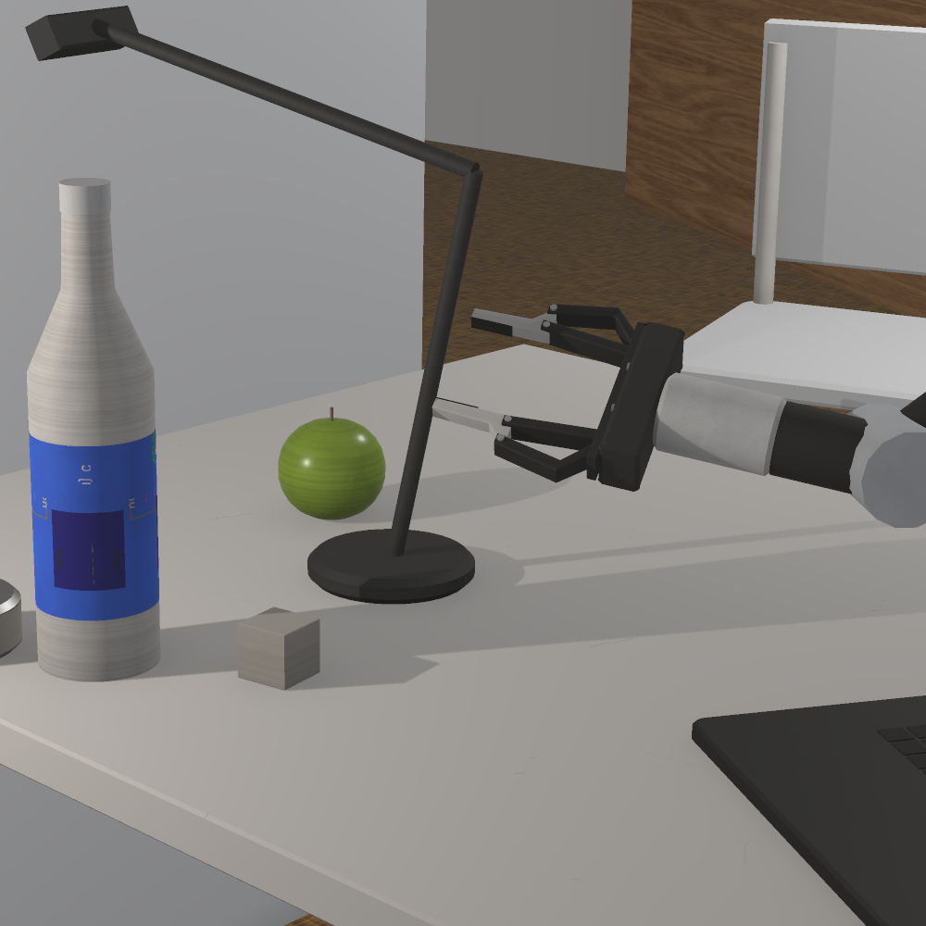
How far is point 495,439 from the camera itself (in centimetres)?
138.2

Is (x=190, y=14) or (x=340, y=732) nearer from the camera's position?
(x=340, y=732)

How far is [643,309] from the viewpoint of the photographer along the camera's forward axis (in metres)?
5.17

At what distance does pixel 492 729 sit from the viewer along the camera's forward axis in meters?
1.32

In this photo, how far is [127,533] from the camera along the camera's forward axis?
53.56 inches

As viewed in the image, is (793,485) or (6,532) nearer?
(6,532)

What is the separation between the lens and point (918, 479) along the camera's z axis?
133.7 centimetres

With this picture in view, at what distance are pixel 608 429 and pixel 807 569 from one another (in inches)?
11.62

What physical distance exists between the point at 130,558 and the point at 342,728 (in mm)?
169

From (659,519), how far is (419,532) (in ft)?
0.67

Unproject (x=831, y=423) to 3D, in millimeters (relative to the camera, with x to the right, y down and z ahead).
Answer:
(222, -24, 1360)

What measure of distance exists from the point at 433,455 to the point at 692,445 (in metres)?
0.51

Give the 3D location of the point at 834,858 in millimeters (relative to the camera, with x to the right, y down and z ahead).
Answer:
(188, 200, 1143)

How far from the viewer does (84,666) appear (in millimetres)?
1376

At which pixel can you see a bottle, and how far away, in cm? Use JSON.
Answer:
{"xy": [93, 463], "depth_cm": 133.9}

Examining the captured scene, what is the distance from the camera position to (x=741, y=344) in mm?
2928

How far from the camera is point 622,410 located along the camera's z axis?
4.520 feet

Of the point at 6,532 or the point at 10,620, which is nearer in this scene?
the point at 10,620
